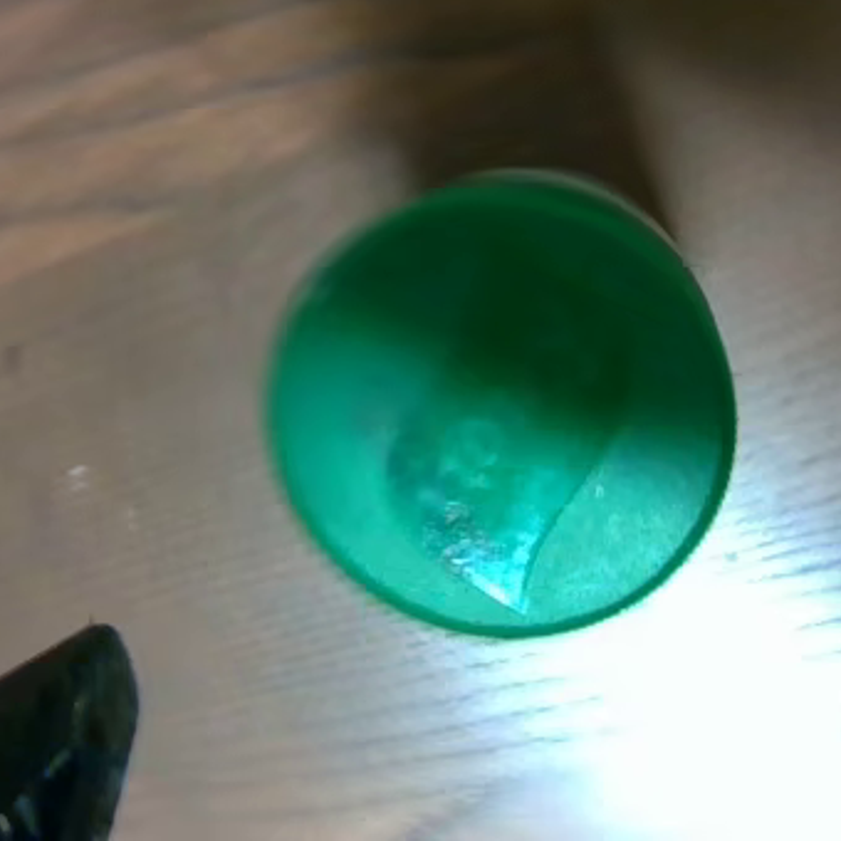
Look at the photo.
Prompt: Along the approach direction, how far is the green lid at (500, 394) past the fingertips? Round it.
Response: 0.02 m

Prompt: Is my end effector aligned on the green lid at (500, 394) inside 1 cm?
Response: no

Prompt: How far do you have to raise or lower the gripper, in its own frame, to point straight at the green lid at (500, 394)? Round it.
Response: up 0.03 m

